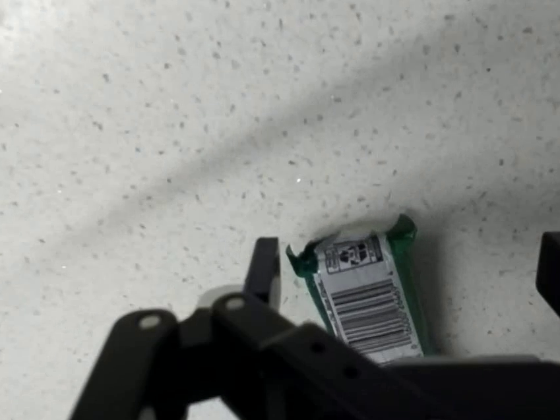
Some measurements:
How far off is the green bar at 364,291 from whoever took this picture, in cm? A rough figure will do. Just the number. 19
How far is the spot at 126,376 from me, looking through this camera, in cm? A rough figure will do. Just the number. 9
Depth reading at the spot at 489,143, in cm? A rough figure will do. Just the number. 18
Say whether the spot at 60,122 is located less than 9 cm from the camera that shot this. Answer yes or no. No
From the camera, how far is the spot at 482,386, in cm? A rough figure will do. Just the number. 9
